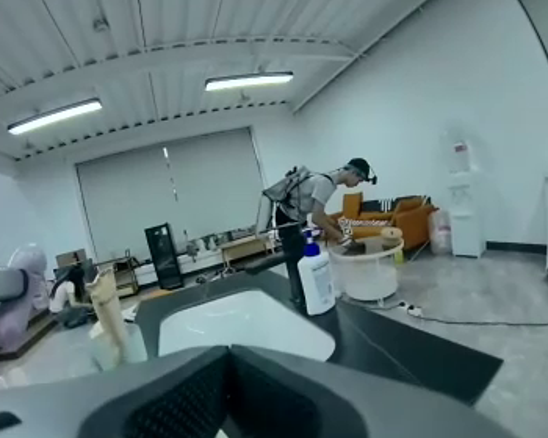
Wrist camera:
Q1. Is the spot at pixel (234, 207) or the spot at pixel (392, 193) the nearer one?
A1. The spot at pixel (392, 193)

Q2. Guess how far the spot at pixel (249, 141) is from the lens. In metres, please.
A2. 4.37 m

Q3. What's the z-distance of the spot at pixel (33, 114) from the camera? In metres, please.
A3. 1.89 m

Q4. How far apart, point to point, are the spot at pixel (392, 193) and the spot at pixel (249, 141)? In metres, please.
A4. 2.64 m

